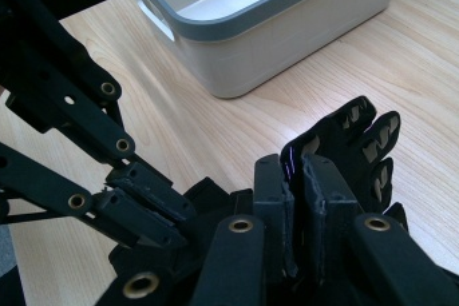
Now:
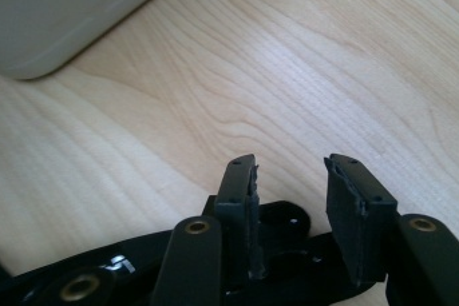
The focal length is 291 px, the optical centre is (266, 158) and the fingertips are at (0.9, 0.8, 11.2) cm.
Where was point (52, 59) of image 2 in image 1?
[245, 89]
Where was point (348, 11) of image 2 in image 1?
[409, 74]
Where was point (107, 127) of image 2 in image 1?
[274, 123]
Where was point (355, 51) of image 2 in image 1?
[416, 94]
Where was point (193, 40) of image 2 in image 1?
[321, 84]
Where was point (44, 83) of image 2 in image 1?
[235, 101]
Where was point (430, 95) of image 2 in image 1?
out of view
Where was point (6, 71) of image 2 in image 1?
[221, 92]
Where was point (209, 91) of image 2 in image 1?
[333, 109]
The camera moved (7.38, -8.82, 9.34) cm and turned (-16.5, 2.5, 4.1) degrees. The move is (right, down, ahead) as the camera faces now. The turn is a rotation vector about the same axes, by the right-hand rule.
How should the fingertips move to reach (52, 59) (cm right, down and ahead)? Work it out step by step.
Same point in image 1: (245, 89)
Lens distortion: small
Without the rotation = (245, 89) rotated by (16.5, -2.5, -4.1) degrees = (220, -7)
Parallax in x = 220 - 52 = 168 px
Pixels from centre = 220 - 266 = -46 px
Depth = (focal length × move right - pixels from centre × move ahead) / parallax = (291 × 7.38 - (-46) × 9.34) / 168 = (2147.58 - (-429.64)) / 168 = 2577.22 / 168 = 15.3 cm
Right of the camera = (x - centre x) × depth / focal length = (52 - 266) × 15.3 / 291 = -11.3 cm
Down from the camera = (y - centre y) × depth / focal length = (59 - 158) × 15.3 / 291 = -5.2 cm
Offset = (right, down, depth) - fingertips = (-11.3, -5.2, 15.3) - (0.9, 0.8, 11.2) = (-12.2, -6.0, 4.1) cm
Would the fingertips close on that exact spot? no
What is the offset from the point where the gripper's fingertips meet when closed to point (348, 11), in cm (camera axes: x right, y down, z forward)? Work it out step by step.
Same point in image 1: (409, 74)
Lens distortion: small
Without the rotation = (409, 74) rotated by (16.5, -2.5, -4.1) degrees = (402, -36)
Parallax in x = 402 - 348 = 54 px
Pixels from centre = 402 - 266 = 136 px
Depth = (focal length × move right - pixels from centre × move ahead) / parallax = (291 × 7.38 - 136 × 9.34) / 54 = (2147.58 - 1270.24) / 54 = 877.34 / 54 = 16.2 cm
Right of the camera = (x - centre x) × depth / focal length = (348 - 266) × 16.2 / 291 = 4.6 cm
Down from the camera = (y - centre y) × depth / focal length = (11 - 158) × 16.2 / 291 = -8.2 cm
Offset = (right, down, depth) - fingertips = (4.6, -8.2, 16.2) - (0.9, 0.8, 11.2) = (3.7, -9.0, 5.0) cm
Would the fingertips close on that exact spot? no
